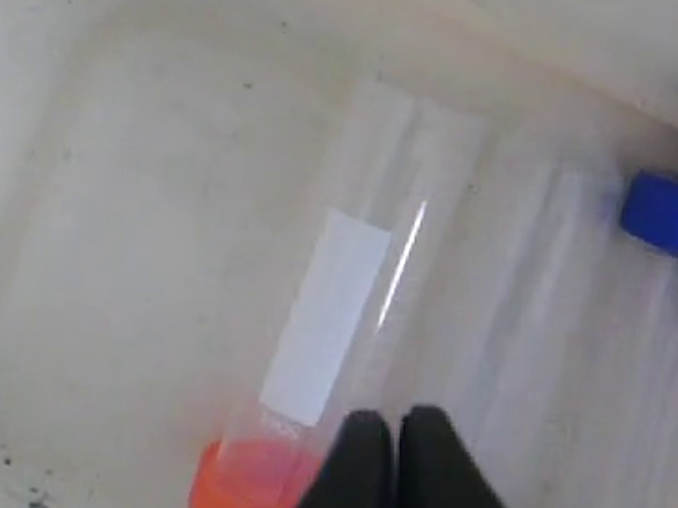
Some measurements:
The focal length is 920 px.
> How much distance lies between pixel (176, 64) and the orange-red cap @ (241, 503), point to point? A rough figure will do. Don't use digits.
Nine centimetres.
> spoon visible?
No.
